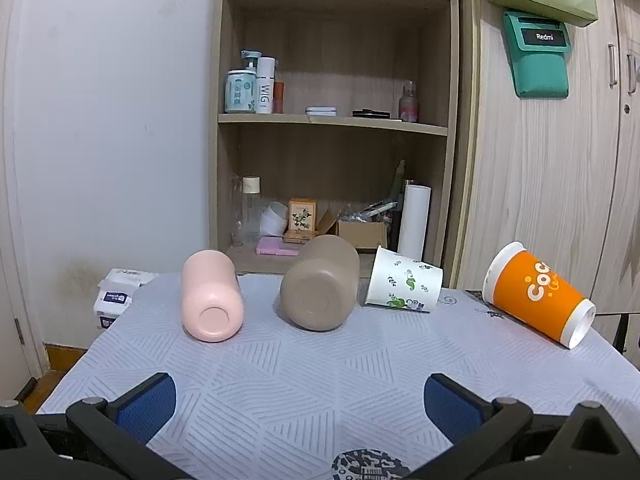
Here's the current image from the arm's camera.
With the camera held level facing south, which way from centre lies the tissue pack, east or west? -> East
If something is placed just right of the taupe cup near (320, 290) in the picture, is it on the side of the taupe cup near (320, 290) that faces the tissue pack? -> No
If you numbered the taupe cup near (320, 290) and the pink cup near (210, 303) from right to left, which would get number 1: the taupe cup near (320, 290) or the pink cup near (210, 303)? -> The taupe cup
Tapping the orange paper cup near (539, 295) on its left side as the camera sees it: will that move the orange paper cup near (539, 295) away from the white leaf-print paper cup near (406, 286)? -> Yes
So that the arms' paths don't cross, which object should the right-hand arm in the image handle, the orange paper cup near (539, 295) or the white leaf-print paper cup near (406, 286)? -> The orange paper cup
